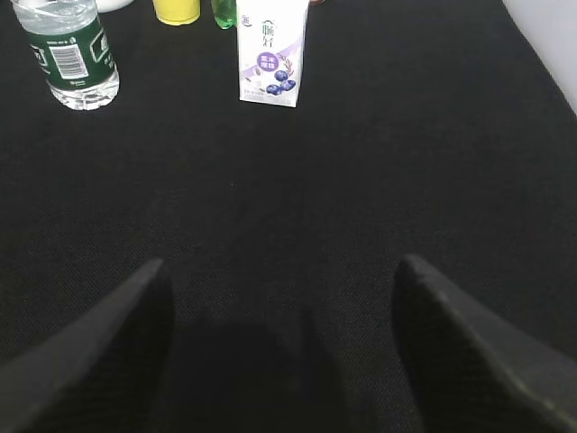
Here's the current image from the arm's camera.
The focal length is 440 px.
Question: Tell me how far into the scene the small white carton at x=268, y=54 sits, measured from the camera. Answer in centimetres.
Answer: about 35.0cm

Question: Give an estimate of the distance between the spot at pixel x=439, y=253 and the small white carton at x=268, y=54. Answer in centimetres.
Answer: about 19.8cm

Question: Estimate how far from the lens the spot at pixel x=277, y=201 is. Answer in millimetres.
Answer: about 322mm

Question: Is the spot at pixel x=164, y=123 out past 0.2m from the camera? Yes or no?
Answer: yes

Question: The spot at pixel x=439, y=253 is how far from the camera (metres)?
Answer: about 0.305m

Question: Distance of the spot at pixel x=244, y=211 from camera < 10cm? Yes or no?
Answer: no

